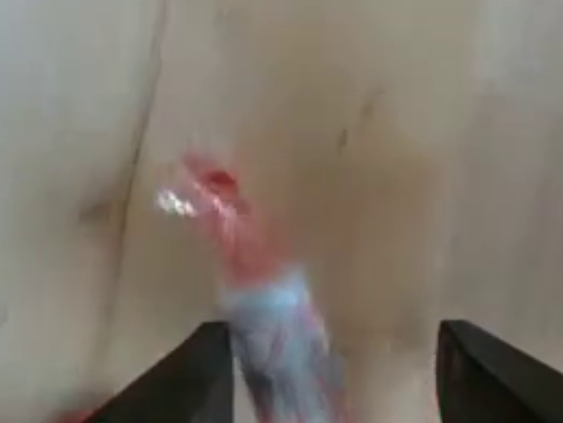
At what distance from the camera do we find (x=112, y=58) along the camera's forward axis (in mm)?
105

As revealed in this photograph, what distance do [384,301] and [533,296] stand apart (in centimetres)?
2.3

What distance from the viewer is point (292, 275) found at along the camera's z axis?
0.111 metres

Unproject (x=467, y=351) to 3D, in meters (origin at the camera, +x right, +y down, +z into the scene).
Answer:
(0.026, 0.020, 0.099)

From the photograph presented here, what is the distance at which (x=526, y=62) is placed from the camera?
0.103 meters

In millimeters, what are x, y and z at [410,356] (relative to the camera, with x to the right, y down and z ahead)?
(21, 23, 113)

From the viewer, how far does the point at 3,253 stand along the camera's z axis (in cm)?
11.2

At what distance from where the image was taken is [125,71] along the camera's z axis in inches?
4.16

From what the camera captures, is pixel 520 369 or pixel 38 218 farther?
pixel 38 218

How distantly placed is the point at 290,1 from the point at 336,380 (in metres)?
0.059

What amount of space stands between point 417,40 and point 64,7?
0.051m

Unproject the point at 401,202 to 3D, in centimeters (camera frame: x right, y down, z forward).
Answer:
(1.8, -0.1, 10.8)

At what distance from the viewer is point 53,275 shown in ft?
0.370

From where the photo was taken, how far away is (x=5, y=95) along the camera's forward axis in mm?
107

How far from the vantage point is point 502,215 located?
0.108m

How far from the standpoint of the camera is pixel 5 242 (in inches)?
4.41

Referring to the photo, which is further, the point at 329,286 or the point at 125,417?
the point at 329,286

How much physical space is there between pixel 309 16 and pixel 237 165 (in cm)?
2.4

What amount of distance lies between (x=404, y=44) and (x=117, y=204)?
4.9 cm
